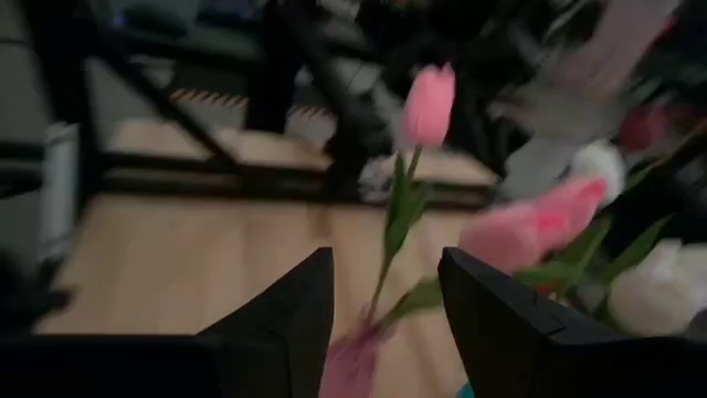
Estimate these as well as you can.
Operator: What is the distance between the camera and the pink vase near (x=352, y=362), in centimetres? Number only.
Robot: 36.1
Operator: Let me know the depth of the surface at (x=275, y=184). I need it in centimetres. Number only.
Robot: 56.1
Operator: Report the point-to-point distance between the surface at (x=212, y=305) and the pink vase near (x=352, y=362). I need it in centimetres. Number only.
Robot: 17.7
Operator: camera to the surface at (x=574, y=125) distance pls
I need it in centimetres. Number only.
Robot: 382.9
Operator: Depth to the surface at (x=639, y=190), please. I need it in centimetres. Number only.
Robot: 201.7
